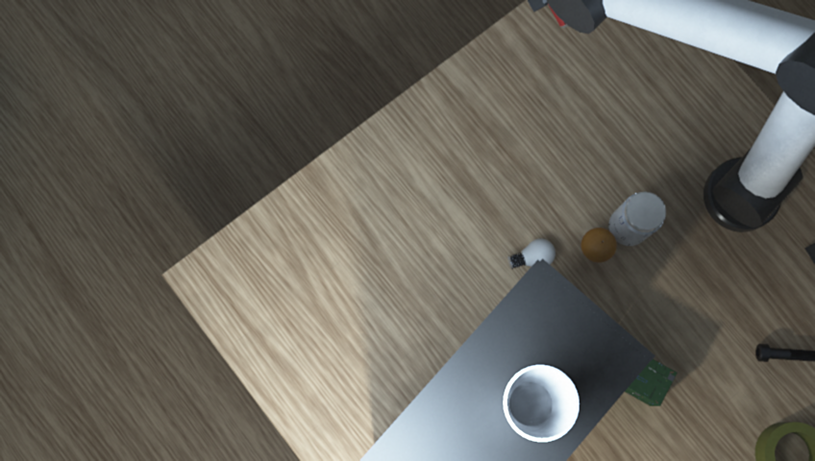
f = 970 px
From the camera, how far is the cup at pixel (541, 403)?
[a] 2.2 metres
[b] 1.2 metres
Answer:
b
More than 1 metre between the camera and the bolt at pixel (782, 353)?
[a] No
[b] Yes
Answer:
b
Would you say the surface at (535, 12) sits under 3 metres away from the camera?
[a] No
[b] Yes
Answer:
b
Compute the depth of the jar at pixel (637, 218) in camera coordinates.
[a] 1.6 metres
[b] 0.9 metres
Answer:
a
I'd like the distance from the camera to the bulb at pixel (533, 254).
[a] 3.6 metres
[b] 1.7 metres
[c] 5.2 metres
[d] 2.4 metres
Answer:
b
What's the camera's distance to the surface at (587, 242)?
[a] 1.7 metres
[b] 0.4 metres
[c] 0.8 metres
Answer:
a
I'd like the distance from the camera to the surface at (785, 192).
[a] 1.1 metres
[b] 1.6 metres
[c] 0.8 metres
[d] 2.3 metres
Answer:
b
